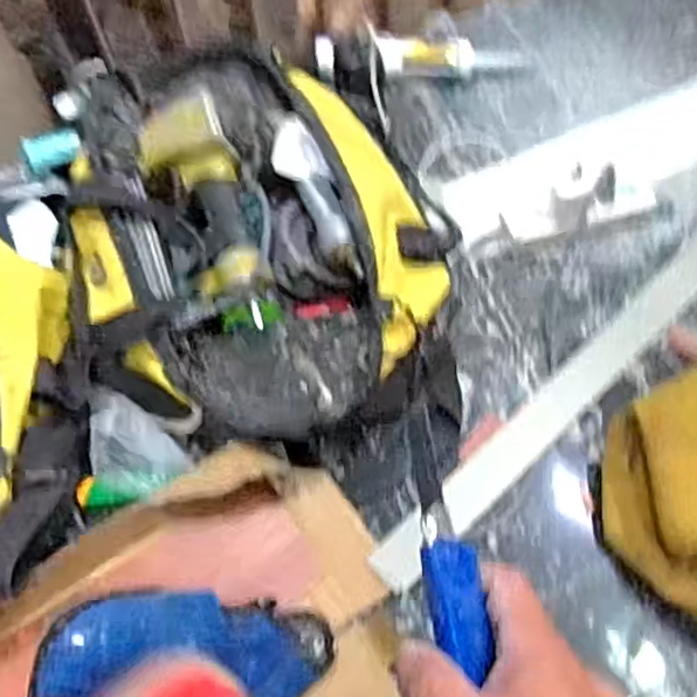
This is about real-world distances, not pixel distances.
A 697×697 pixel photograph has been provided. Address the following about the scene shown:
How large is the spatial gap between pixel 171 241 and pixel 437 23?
59.1 centimetres

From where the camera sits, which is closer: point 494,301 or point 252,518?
point 252,518

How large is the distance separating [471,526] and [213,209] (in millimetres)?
416

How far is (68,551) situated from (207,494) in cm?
14.0

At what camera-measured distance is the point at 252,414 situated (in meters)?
0.745

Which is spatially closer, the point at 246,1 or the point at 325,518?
the point at 325,518

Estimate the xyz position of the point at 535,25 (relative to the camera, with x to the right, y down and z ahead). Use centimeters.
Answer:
(29.0, -49.2, 117.0)

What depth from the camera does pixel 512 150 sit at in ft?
3.361

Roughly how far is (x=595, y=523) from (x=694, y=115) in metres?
0.645

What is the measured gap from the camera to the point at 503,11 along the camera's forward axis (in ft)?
3.875

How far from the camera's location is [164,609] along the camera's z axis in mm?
685

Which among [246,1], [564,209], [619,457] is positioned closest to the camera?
[619,457]

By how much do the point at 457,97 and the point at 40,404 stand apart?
0.694 metres

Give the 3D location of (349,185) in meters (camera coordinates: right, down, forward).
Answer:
(0.003, -0.166, 0.790)

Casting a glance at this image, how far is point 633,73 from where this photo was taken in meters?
1.130

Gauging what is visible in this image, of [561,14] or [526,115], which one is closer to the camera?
[526,115]

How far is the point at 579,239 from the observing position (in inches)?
36.65

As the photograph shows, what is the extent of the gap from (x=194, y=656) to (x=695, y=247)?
2.463 feet

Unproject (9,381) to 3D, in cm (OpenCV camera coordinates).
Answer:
(-30.5, 3.3, 70.9)

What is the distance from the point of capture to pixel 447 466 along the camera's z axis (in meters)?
0.795

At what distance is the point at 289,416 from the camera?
0.733 m

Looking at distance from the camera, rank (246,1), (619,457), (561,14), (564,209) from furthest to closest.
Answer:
(561,14), (246,1), (564,209), (619,457)

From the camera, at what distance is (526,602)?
1.111 ft
